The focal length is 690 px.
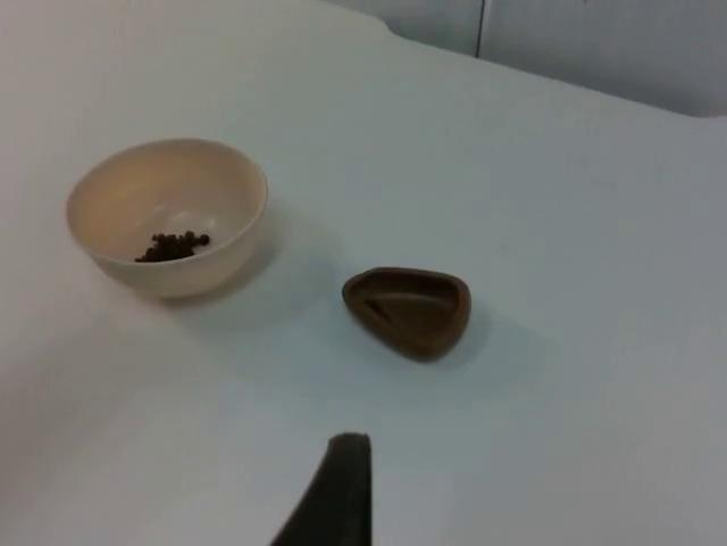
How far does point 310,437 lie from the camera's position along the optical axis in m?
0.446

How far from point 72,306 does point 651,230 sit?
466 millimetres

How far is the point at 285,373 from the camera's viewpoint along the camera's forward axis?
483 millimetres

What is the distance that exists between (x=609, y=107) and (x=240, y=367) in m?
0.467

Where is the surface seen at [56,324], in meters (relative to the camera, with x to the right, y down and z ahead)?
(-0.227, 0.024, 0.519)

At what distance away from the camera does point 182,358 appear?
49.4 centimetres

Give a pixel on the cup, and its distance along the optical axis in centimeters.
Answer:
(408, 309), 50.7 centimeters

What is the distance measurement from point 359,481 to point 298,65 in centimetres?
73.6

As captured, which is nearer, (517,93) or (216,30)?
(517,93)

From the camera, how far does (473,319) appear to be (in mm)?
513

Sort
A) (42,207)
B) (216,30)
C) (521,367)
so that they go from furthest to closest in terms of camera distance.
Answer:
(216,30), (42,207), (521,367)

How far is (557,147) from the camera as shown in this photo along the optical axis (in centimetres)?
66.1

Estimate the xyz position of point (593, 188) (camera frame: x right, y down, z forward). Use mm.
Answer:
(204, -93, 616)

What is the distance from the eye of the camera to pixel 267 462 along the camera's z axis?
435mm

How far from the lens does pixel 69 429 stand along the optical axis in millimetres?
456

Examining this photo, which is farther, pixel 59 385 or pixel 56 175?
pixel 56 175

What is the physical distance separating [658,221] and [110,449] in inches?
18.11

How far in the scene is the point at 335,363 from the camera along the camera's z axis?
48.8cm
